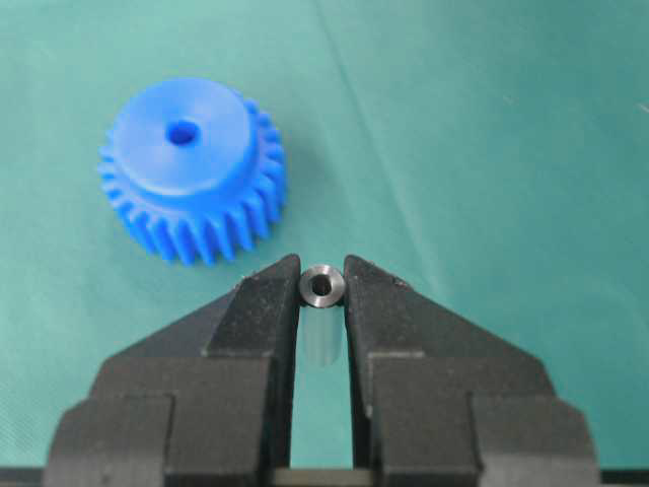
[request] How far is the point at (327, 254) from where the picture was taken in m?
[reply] 0.296
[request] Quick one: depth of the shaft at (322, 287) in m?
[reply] 0.161
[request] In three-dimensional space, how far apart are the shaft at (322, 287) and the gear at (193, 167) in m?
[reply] 0.124
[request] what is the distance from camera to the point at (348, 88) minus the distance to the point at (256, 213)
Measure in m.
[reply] 0.057
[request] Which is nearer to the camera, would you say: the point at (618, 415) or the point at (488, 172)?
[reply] point at (618, 415)
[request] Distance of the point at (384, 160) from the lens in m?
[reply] 0.318
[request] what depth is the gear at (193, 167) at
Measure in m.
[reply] 0.266
